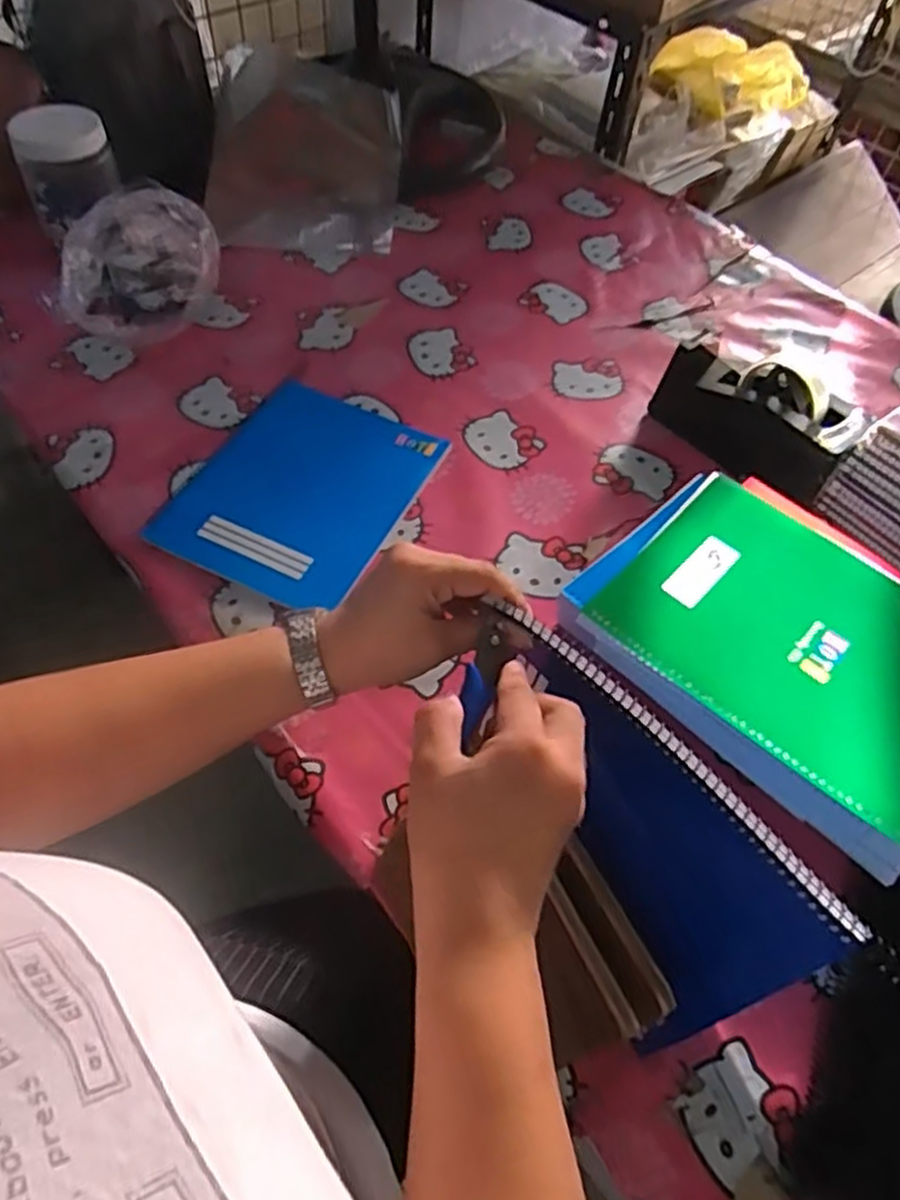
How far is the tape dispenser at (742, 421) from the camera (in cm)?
75.6
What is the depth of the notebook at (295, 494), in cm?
74.1
